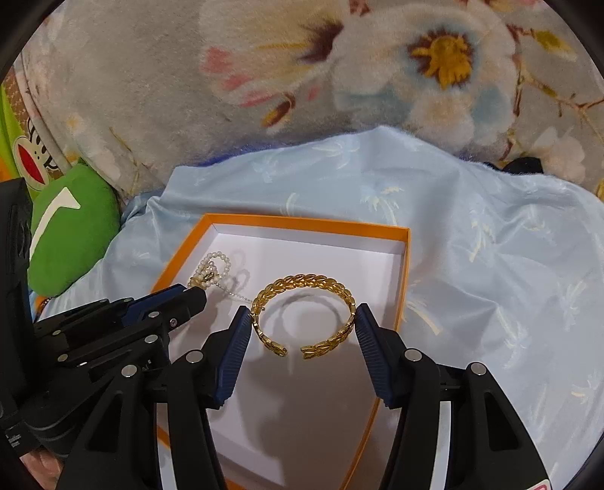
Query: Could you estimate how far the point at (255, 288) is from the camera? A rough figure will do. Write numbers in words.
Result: two hundred one millimetres
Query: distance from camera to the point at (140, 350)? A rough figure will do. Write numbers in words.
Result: sixty-nine millimetres
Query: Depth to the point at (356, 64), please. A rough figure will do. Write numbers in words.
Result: one hundred seventy millimetres
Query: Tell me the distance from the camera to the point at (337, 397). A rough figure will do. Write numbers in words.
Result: one hundred thirty millimetres
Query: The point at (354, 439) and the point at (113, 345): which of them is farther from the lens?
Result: the point at (354, 439)
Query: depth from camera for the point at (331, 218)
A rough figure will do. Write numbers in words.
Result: two hundred three millimetres
